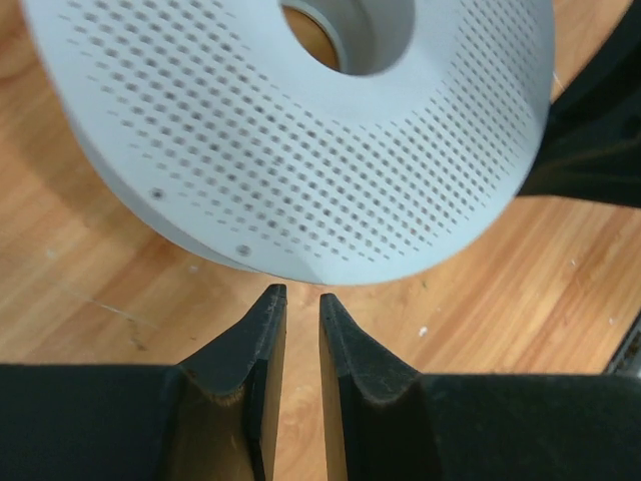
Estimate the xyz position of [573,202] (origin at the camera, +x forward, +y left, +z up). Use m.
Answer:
(0.297, -0.171, 0.025)

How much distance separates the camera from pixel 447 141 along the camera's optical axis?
163 mm

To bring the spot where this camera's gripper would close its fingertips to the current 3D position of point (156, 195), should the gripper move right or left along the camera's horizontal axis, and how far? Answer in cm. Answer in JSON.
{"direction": "left", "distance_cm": 3.9}

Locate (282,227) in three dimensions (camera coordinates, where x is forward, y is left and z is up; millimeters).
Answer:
(135, 12, 4)

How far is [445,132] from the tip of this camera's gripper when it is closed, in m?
0.08

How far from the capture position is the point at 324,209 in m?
0.14

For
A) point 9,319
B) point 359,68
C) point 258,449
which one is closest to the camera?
point 258,449

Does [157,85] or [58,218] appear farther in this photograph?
[58,218]

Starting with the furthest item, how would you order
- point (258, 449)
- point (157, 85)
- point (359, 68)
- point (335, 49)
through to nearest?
point (335, 49)
point (359, 68)
point (157, 85)
point (258, 449)

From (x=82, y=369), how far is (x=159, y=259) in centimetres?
15.9

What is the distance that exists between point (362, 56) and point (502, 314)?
0.573 feet

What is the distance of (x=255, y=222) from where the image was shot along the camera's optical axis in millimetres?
132

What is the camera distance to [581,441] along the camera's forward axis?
0.104 feet

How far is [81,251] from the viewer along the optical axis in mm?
171

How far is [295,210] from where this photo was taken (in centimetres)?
13.7

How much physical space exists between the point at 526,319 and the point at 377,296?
0.11 meters

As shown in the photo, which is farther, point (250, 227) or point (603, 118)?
point (603, 118)

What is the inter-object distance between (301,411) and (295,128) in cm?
14.1

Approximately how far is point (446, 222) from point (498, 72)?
67 mm

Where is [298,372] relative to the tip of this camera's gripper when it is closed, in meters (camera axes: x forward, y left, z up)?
(0.062, 0.004, -0.045)

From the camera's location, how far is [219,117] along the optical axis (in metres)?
0.13

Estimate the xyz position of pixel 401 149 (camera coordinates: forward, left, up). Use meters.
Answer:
(0.154, -0.028, 0.032)

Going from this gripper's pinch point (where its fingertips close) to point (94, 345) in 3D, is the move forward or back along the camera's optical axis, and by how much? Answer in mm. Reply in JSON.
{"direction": "forward", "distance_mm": 24}

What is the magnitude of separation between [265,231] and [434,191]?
67mm

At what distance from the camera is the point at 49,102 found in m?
0.17

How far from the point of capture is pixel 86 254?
17.2cm

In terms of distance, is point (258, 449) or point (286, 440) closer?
point (258, 449)
